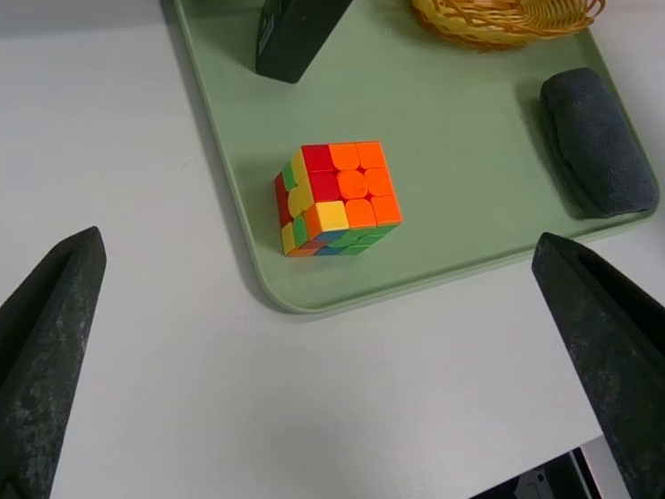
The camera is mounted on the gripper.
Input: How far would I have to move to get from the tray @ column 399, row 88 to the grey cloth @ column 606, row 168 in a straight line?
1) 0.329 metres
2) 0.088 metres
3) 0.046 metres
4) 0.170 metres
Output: 4
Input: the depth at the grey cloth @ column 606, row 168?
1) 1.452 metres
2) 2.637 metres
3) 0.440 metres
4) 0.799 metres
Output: 3
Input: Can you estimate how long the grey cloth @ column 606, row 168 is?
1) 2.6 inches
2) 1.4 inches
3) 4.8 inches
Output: 3
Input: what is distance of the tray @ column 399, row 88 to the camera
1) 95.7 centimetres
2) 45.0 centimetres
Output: 2
